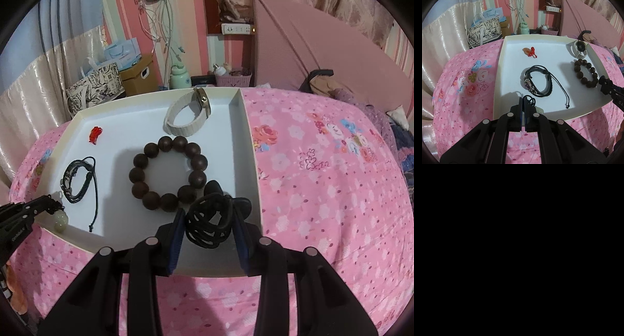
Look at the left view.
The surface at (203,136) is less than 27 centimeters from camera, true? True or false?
true
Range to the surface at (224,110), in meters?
The camera is 0.238 meters from the surface at (224,110).
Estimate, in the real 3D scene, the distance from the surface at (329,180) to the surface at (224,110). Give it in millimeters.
Approximately 183 millimeters.
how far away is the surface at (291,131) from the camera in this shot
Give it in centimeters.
Somewhere near 20.0 centimeters.
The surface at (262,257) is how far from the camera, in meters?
It's about 0.070 meters away.
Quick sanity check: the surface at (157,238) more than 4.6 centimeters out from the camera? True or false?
true
